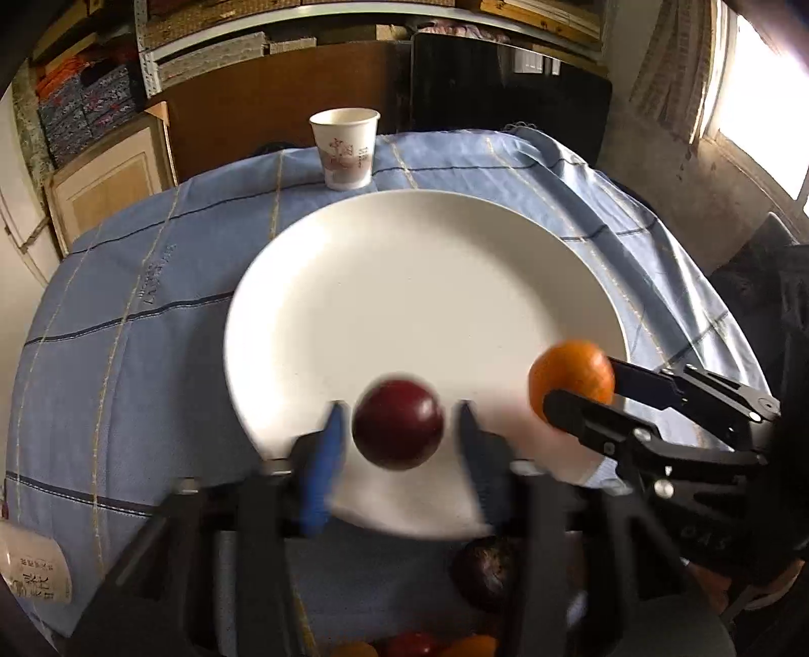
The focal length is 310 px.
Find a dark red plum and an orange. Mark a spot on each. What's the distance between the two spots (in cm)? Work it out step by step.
Dark red plum: at (398, 425), depth ≈ 11.1 cm
Orange: at (572, 369), depth ≈ 13.5 cm
Offset across the image ≈ 8.6 cm
Depth offset = 13.5 - 11.1 = 2.4 cm
Total distance = √(offset across the image² + depth offset²) = √(8.6² + 2.4²) = 8.9 cm
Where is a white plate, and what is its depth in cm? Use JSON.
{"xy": [405, 278], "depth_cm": 23.4}
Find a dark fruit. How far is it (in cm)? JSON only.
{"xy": [486, 571], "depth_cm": 10.9}
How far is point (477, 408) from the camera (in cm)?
17.6
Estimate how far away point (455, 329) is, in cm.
20.9
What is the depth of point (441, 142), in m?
0.399
